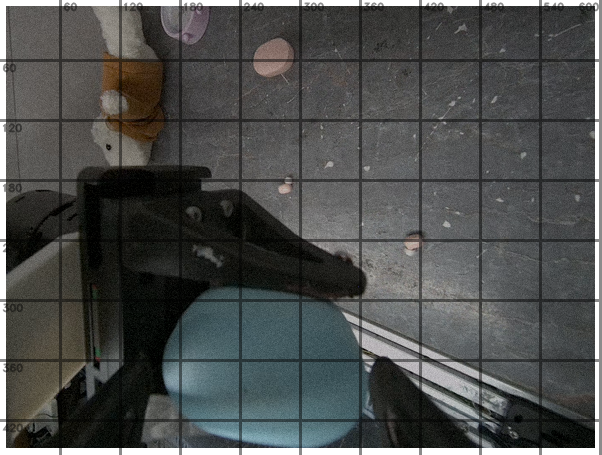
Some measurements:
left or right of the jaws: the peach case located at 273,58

Right

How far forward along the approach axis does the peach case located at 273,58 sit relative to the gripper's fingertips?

Roughly 39.0 centimeters

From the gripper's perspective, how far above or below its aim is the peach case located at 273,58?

Up 8.4 centimeters

